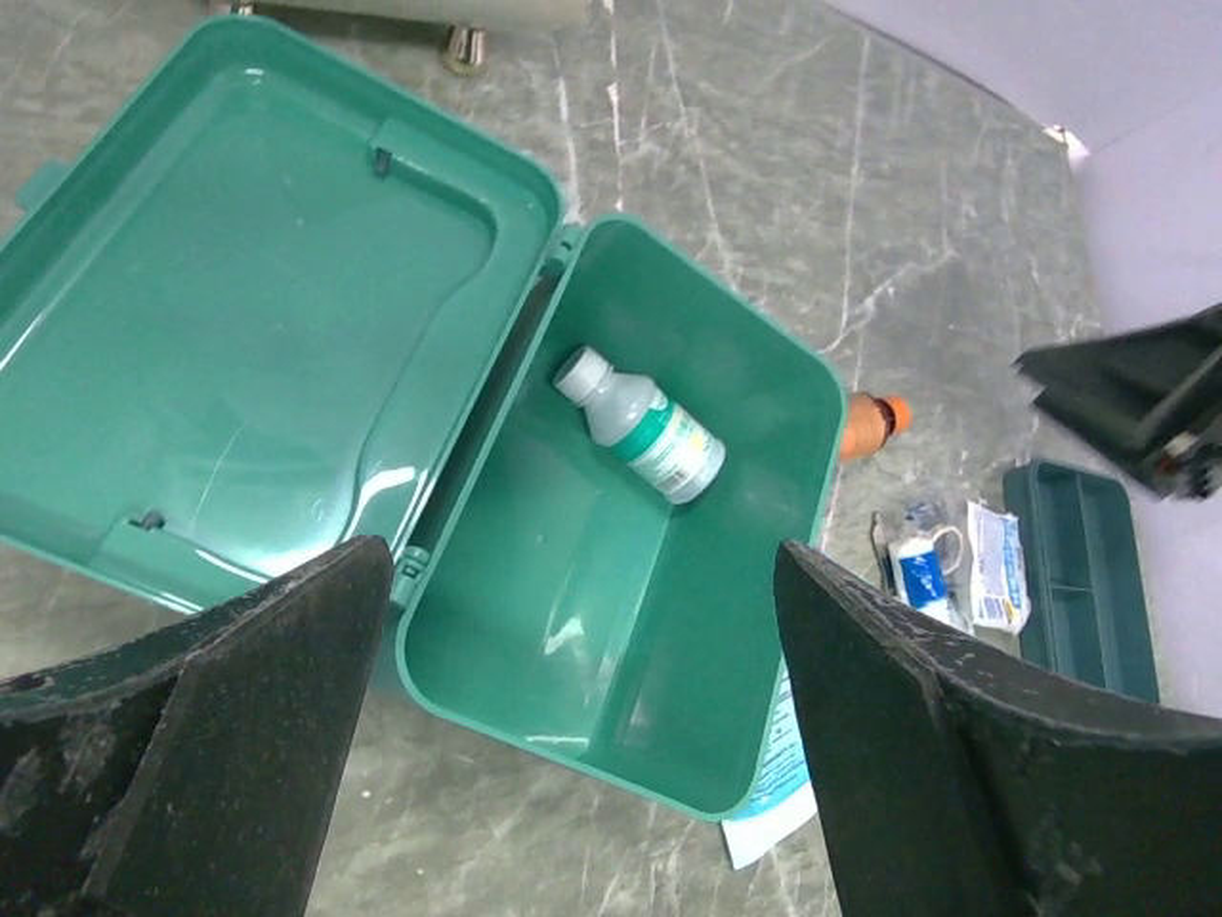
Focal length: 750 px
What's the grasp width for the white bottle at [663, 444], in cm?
roughly 4.0 centimetres

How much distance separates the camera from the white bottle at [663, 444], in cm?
roughly 40.4 centimetres

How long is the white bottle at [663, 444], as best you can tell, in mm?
roughly 102 millimetres

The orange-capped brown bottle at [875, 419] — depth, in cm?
roughly 49.7 centimetres

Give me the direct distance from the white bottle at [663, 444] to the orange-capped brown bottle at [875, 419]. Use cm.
roughly 17.6 centimetres

